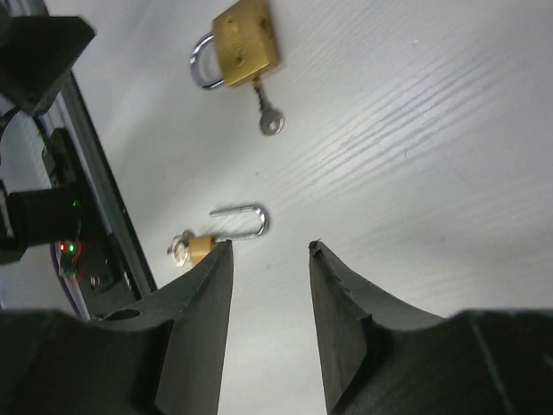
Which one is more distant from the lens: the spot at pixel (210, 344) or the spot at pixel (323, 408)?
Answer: spot at pixel (323, 408)
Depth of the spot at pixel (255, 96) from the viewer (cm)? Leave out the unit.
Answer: 23.9
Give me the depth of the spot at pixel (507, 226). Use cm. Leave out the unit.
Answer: 16.3
